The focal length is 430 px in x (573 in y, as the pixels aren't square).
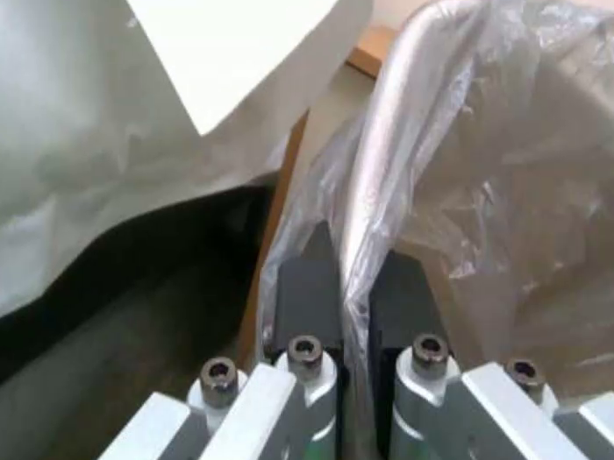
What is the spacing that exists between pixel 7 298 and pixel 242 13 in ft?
0.554

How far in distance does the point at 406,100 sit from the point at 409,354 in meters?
0.053

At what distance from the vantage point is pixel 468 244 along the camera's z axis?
177mm

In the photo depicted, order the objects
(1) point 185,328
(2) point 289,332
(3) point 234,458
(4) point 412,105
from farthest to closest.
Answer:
(1) point 185,328 → (4) point 412,105 → (2) point 289,332 → (3) point 234,458

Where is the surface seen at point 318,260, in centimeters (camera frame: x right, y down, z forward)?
(0.3, 0.6, 12.0)

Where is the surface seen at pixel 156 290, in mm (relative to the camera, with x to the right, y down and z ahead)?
(-265, 80, 752)

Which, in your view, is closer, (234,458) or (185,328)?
(234,458)

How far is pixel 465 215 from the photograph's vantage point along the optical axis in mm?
173

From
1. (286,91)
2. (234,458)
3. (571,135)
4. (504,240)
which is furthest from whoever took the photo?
(286,91)

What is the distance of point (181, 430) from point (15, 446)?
433mm

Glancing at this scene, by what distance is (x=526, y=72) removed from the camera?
5.47 inches

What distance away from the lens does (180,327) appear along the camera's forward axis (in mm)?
720

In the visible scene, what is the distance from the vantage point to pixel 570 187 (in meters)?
0.162

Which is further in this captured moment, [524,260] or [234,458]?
[524,260]

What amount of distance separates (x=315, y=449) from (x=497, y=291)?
123 millimetres

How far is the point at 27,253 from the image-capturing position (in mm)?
218

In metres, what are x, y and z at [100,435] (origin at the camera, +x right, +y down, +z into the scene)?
(-0.265, 0.198, 0.542)

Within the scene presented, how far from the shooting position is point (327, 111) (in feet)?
1.375

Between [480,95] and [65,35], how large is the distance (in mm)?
170

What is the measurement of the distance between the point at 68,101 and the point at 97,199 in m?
0.067

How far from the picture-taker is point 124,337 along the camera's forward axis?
2.170 ft

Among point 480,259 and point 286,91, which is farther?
point 286,91

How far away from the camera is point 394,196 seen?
0.115 meters
